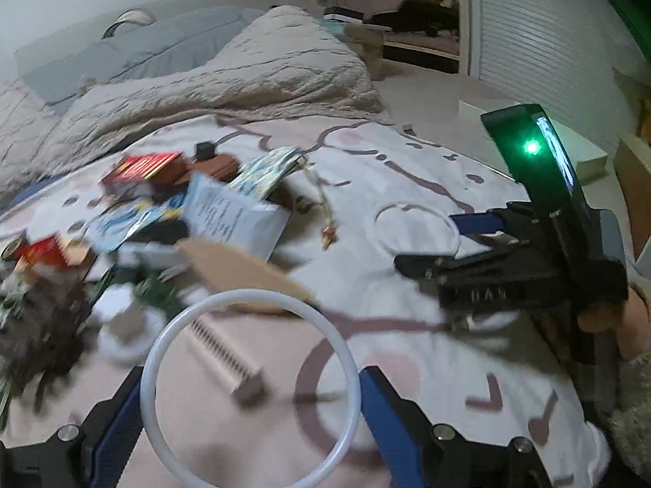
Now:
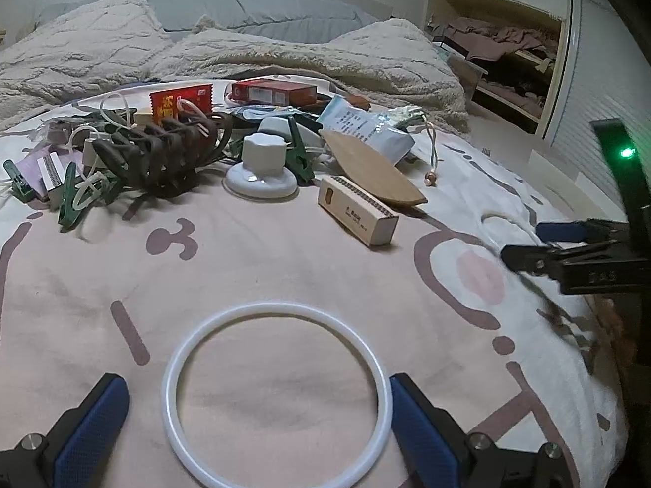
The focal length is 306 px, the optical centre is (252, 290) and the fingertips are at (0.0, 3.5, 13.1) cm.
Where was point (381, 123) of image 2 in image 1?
[245, 202]
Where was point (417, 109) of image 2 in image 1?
[291, 151]
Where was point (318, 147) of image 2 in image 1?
[178, 264]
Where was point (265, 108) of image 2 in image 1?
[129, 214]
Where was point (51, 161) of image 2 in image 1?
out of view
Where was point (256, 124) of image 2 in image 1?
[114, 256]
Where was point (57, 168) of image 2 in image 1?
out of view
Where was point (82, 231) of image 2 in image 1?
[10, 433]
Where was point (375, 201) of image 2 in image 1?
[233, 354]
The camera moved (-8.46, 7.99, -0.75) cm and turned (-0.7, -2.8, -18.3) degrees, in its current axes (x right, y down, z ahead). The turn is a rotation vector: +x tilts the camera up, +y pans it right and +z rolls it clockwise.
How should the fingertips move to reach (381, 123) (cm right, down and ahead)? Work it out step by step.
Same point in image 1: (245, 202)
Lens distortion: too large to triangulate
Depth ≈ 21.4 cm
Right of the camera ≈ 10.9 cm
Down from the camera ≈ -14.1 cm
From the fingertips = (right, down, depth) - fingertips = (10.9, -14.1, 21.4) - (0.0, 3.5, 13.1) = (10.9, -17.6, 8.3) cm
If I closed now, would that point be between the fingertips? no
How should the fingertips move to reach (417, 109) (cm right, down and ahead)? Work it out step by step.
Same point in image 1: (291, 151)
Lens distortion: too large to triangulate
Depth ≈ 21.8 cm
Right of the camera ≈ 15.4 cm
Down from the camera ≈ -16.9 cm
From the fingertips = (right, down, depth) - fingertips = (15.4, -16.9, 21.8) - (0.0, 3.5, 13.1) = (15.4, -20.4, 8.7) cm
If I closed now, would that point be between the fingertips? no
